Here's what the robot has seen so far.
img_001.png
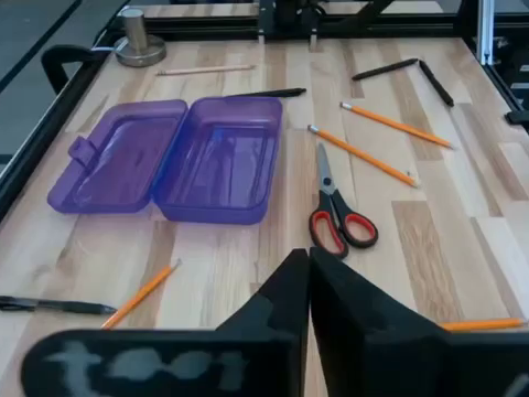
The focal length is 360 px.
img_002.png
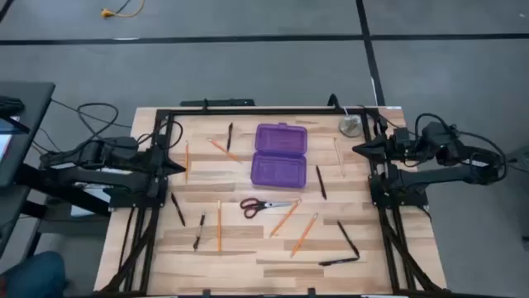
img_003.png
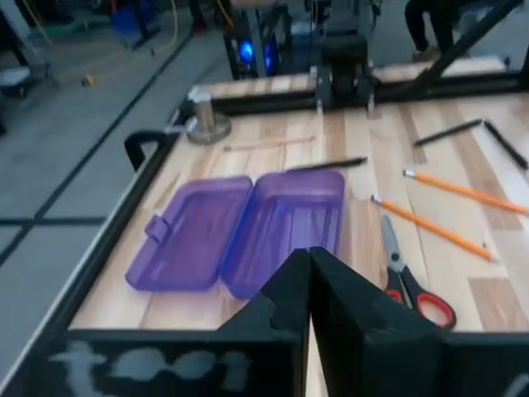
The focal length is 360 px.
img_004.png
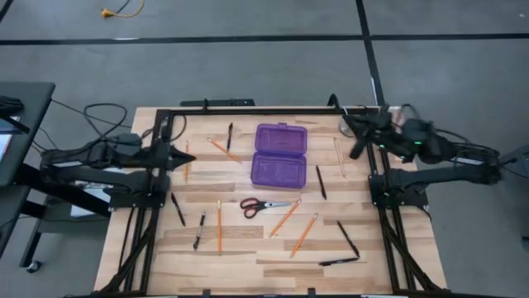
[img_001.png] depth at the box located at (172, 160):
482 mm
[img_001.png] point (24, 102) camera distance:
2164 mm
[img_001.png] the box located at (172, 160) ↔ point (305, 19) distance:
441 mm
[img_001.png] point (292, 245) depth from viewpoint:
411 mm
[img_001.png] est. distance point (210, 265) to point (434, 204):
286 mm
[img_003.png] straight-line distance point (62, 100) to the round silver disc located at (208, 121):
3493 mm
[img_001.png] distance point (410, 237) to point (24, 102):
2448 mm
